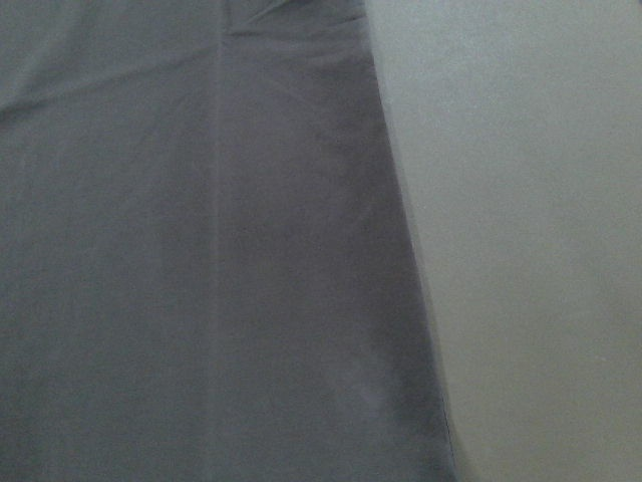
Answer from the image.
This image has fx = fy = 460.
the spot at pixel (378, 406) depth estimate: 25.9cm
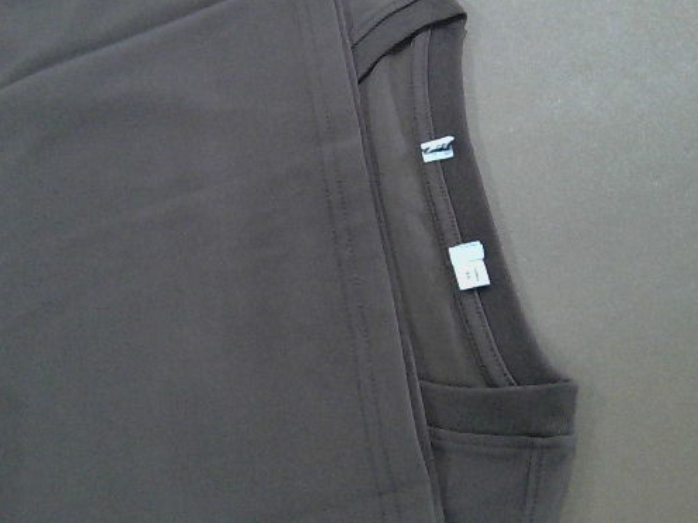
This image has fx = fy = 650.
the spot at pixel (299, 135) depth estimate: 30.6cm
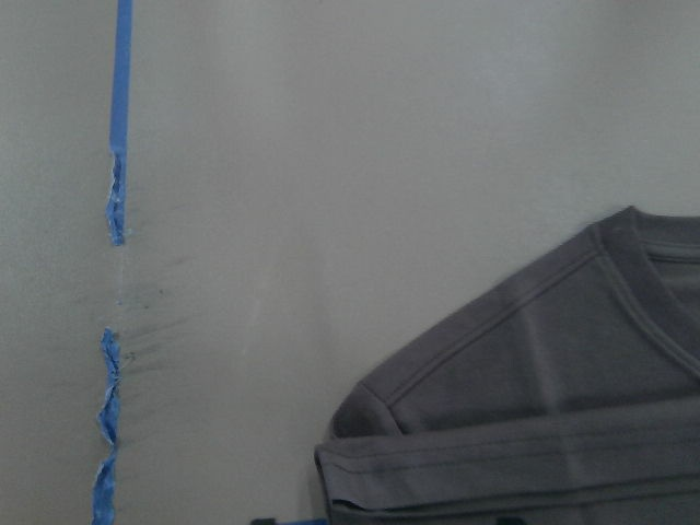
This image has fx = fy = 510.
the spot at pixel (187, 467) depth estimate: 22.9cm
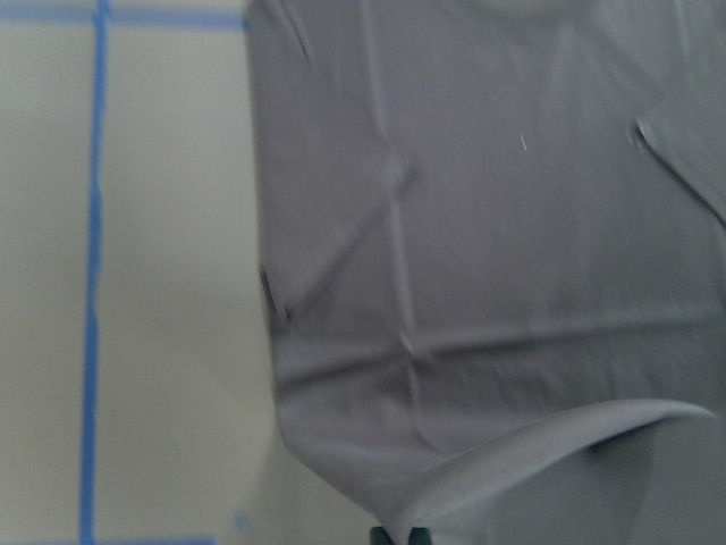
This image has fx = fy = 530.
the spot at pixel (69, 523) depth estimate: 35.7cm
